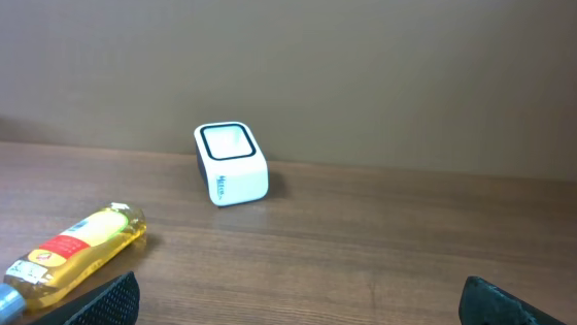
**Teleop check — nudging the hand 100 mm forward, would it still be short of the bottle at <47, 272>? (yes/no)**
yes

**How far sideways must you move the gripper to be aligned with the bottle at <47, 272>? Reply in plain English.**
The lateral move that lines the hand up with the bottle at <47, 272> is 0.229 m to the left.

